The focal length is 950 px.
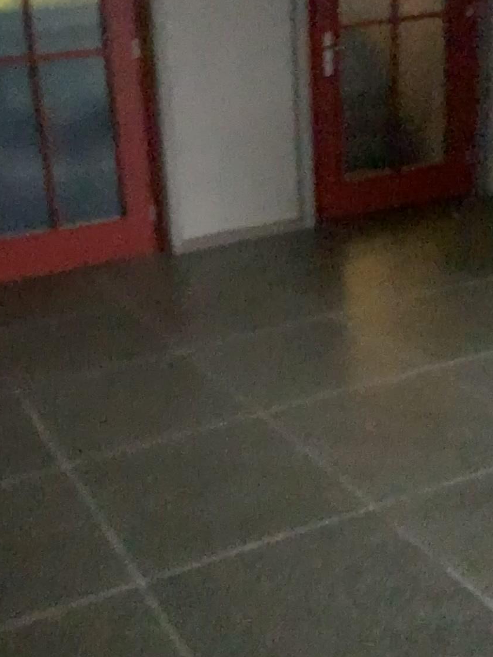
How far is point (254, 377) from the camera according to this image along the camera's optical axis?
3.54 metres

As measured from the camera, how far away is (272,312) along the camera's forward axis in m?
4.18

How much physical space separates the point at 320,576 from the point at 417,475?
1.85 feet

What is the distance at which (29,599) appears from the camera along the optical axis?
7.70ft

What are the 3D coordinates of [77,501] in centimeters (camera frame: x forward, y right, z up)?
(277, -49, -50)

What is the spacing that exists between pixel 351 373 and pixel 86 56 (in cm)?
232

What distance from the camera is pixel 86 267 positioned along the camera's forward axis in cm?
488

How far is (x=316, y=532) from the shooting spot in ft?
8.44

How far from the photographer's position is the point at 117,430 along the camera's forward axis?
3.19 metres

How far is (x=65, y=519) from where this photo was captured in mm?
2682

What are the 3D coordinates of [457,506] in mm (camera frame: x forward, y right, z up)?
(2651, 573, -482)

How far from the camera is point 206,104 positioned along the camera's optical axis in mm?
4923

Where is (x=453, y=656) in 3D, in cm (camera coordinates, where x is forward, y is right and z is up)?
(210, 44, -70)

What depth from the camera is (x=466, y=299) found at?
165 inches

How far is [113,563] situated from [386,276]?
2.47m
